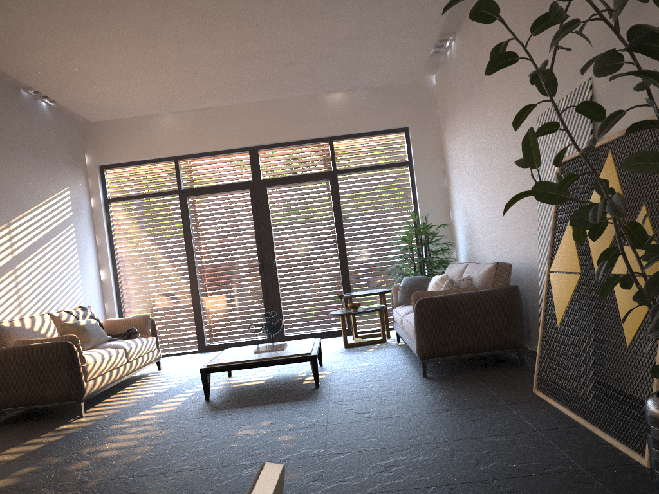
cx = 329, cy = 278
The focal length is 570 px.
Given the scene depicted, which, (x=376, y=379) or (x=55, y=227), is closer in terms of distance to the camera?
(x=376, y=379)

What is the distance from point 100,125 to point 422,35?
15.7ft

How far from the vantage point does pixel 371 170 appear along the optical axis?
329 inches

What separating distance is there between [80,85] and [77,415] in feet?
12.2

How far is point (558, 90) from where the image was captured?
4.01 meters

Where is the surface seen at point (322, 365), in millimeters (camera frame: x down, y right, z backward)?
(935, -79, -6100)

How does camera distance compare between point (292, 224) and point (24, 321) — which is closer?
point (24, 321)

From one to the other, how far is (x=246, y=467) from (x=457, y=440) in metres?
1.19

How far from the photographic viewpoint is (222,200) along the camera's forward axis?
27.6 feet

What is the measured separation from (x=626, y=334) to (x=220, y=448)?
7.98ft

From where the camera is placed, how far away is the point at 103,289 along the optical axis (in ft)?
27.2

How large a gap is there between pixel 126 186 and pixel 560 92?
641cm

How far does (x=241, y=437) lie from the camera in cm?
379

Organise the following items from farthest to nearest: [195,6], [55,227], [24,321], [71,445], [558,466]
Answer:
[55,227] > [24,321] > [195,6] > [71,445] > [558,466]

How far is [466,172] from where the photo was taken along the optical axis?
6966 mm

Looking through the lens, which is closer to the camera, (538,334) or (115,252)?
(538,334)

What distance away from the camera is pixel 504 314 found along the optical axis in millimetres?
4850

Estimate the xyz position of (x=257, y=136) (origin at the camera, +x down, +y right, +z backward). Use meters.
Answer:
(-2.04, -1.04, -8.20)

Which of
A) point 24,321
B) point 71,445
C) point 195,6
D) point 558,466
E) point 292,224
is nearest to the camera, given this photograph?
point 558,466

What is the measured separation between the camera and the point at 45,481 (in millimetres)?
3358

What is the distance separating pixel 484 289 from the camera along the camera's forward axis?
16.5 ft

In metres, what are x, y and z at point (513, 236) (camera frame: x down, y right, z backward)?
(-0.40, 1.75, -5.43)

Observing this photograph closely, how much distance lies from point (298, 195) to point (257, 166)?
2.41 feet
